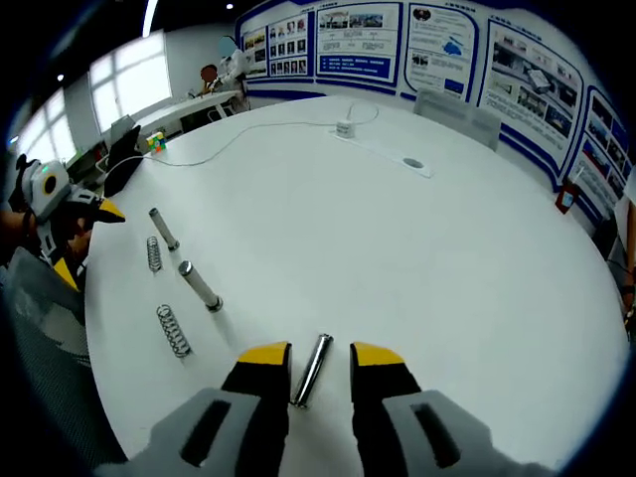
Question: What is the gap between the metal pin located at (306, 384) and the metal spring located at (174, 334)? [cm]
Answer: 9 cm

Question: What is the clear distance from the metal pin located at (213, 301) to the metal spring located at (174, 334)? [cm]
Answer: 3 cm

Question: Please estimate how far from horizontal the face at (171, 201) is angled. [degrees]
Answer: 0°

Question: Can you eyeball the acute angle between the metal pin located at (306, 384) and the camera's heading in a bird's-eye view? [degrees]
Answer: 20°

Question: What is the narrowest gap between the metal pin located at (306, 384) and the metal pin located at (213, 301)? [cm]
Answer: 9 cm

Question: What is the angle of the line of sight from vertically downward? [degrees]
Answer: 43°

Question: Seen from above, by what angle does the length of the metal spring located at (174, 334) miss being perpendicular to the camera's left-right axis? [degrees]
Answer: 47°

